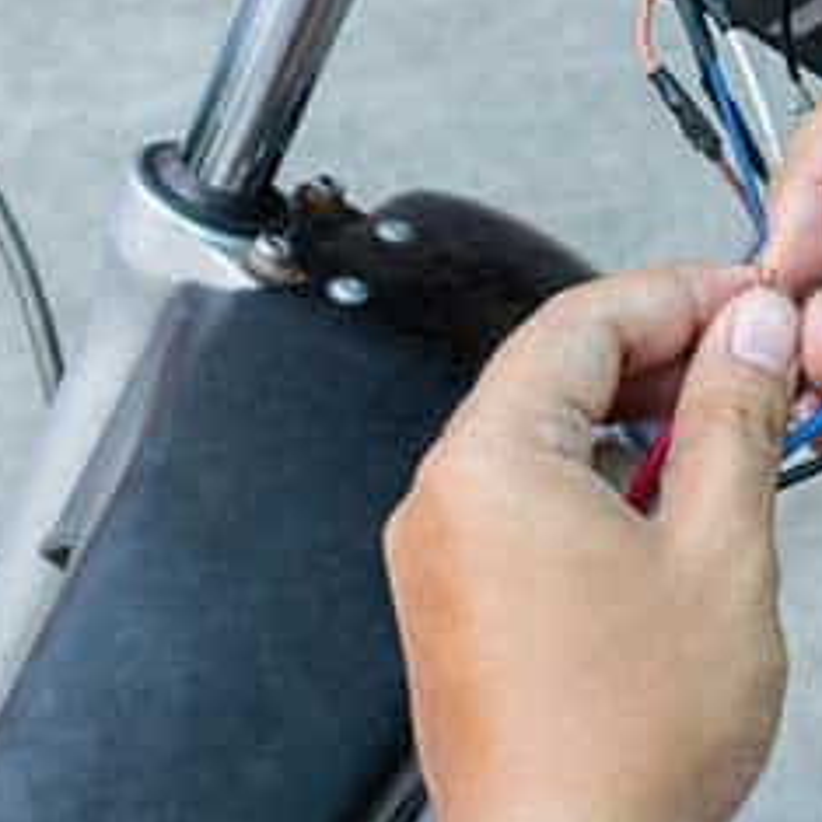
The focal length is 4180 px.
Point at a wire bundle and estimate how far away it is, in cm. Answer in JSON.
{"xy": [750, 183], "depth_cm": 110.1}
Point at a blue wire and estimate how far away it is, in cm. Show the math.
Pixel: (736, 148)
Edge pixels: (711, 61), (760, 253)
Span in pixels = √((760 − 711)² + (253 − 61)²) = 198 px
True span ≈ 5.2 cm
Depth = focal length × true span / span in pixels = 4180 × 5.2 / 198 = 109.8 cm
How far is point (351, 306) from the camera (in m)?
1.177
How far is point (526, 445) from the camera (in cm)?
97.1
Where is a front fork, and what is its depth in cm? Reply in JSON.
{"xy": [82, 421], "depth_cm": 120.0}
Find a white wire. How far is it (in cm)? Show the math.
Pixel: (753, 96)
Edge pixels: (729, 29), (778, 162)
Span in pixels = √((778 − 729)² + (162 − 29)²) = 142 px
True span ≈ 3.8 cm
Depth = focal length × true span / span in pixels = 4180 × 3.8 / 142 = 111.9 cm
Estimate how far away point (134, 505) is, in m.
1.169
